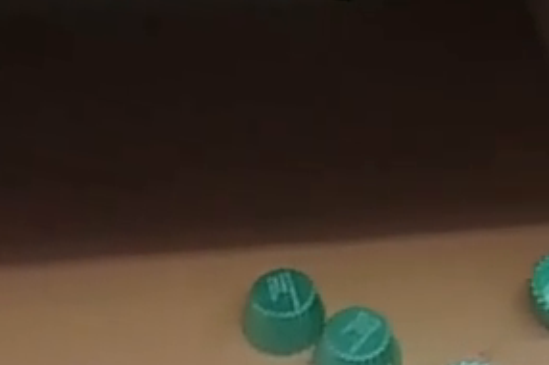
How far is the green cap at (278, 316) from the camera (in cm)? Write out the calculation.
Edge pixels: (283, 267), (283, 355)
True size ≈ 3.4 cm
Size in the image = 355 − 267 = 88 px
Focal length ≈ 1080 px
Depth = focal length × true size ÷ size in the image = 1080 × 3.4 ÷ 88 = 41.7 cm
